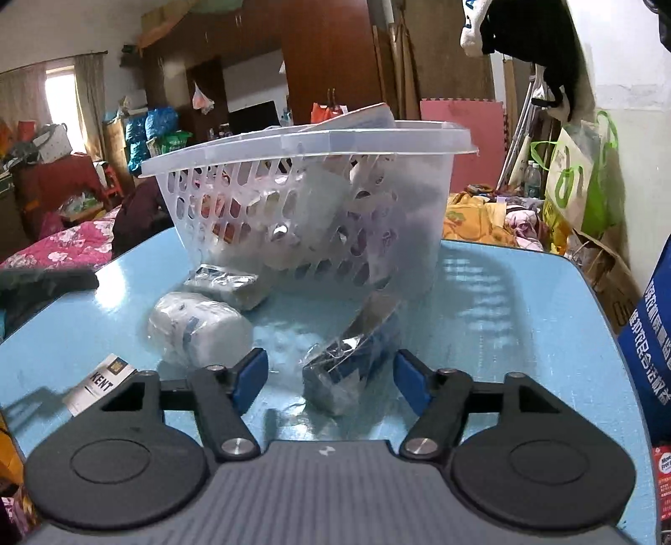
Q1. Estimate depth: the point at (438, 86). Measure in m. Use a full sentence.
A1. Seen from the camera, the point at (438, 86) lies at a depth of 2.228 m.

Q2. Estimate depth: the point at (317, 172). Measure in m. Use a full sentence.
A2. Seen from the camera, the point at (317, 172) lies at a depth of 0.196 m.

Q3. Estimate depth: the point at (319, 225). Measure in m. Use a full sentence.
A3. Seen from the camera, the point at (319, 225) lies at a depth of 0.222 m.

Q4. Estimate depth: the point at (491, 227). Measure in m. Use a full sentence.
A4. Seen from the camera, the point at (491, 227) lies at a depth of 0.846 m.

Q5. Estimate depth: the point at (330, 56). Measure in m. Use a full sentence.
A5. Seen from the camera, the point at (330, 56) lies at a depth of 1.995 m.

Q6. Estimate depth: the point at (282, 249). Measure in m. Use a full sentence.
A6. Seen from the camera, the point at (282, 249) lies at a depth of 0.247 m.

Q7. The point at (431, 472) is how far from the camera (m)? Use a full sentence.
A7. The camera sees the point at (431, 472) at a depth of 0.046 m.

